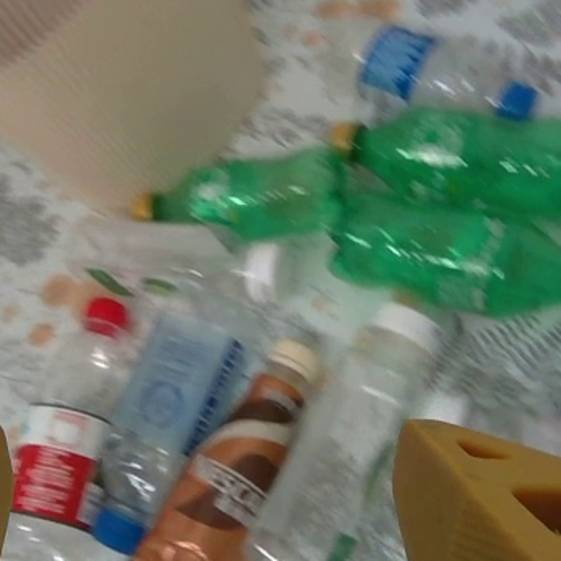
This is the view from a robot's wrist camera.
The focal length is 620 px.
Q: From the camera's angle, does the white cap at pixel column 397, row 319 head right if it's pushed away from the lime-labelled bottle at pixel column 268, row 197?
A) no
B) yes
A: B
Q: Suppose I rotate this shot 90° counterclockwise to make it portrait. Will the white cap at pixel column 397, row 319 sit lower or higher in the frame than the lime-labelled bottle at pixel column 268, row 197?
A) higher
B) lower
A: A
